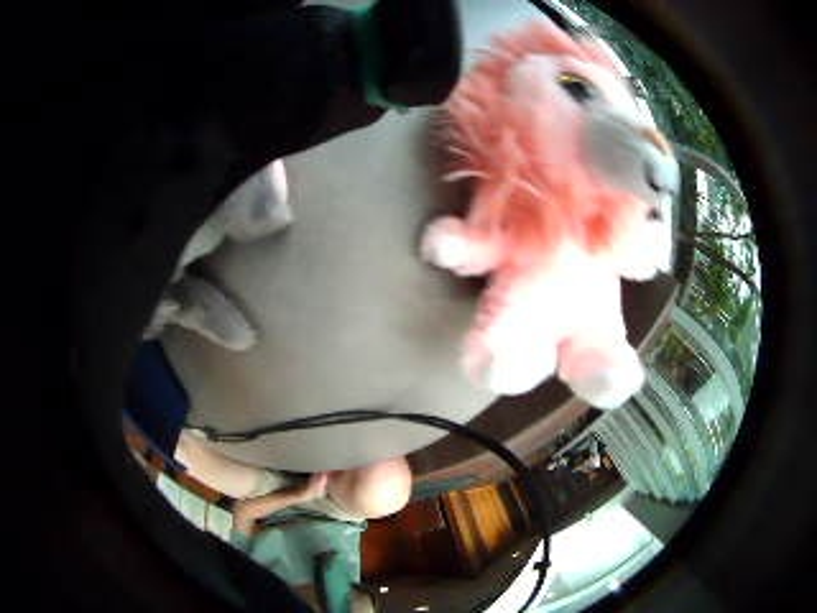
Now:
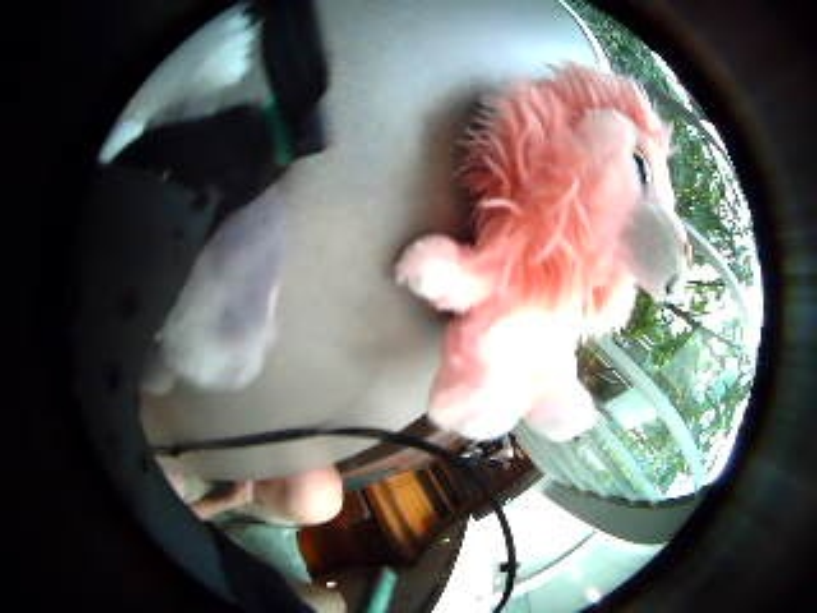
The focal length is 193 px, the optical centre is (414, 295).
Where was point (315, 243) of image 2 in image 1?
[355, 245]
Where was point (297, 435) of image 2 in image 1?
[359, 417]
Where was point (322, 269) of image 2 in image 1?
[365, 263]
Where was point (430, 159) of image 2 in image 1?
[424, 161]
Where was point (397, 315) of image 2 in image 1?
[434, 296]
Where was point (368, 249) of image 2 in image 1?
[396, 242]
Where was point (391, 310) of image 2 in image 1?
[428, 291]
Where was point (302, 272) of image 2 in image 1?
[350, 267]
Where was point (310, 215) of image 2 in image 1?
[347, 226]
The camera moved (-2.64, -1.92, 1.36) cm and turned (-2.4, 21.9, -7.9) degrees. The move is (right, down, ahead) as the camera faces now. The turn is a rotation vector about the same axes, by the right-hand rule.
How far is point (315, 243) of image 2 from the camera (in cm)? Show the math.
In image 1: (355, 245)
Lens distortion: too large to triangulate
Depth by eye ≈ 7.5 cm
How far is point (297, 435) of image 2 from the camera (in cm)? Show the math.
In image 1: (359, 417)
Lens distortion: too large to triangulate
Depth by eye ≈ 13.9 cm
